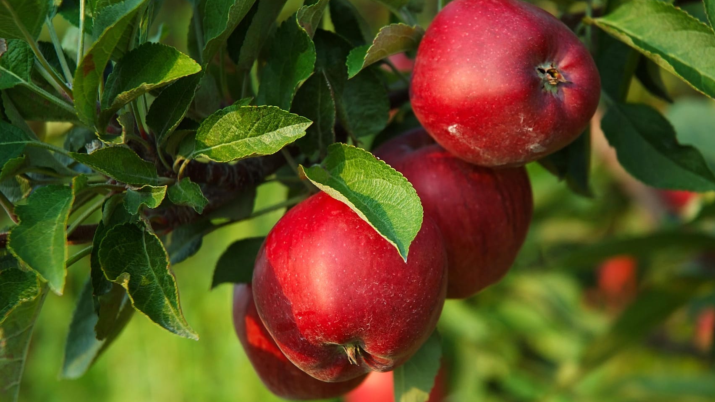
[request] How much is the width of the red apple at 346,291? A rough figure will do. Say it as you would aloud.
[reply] Seven centimetres
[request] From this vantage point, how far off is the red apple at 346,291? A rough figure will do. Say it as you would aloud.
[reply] Forty-three centimetres
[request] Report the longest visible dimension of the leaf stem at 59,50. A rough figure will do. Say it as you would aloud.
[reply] Three centimetres
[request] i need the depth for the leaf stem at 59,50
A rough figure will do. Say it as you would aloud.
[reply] Forty-seven centimetres
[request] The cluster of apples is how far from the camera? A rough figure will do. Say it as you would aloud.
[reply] Forty-eight centimetres
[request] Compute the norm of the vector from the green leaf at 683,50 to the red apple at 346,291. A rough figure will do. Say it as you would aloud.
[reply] Sixteen centimetres
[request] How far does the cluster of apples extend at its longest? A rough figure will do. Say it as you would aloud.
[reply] Eighteen centimetres
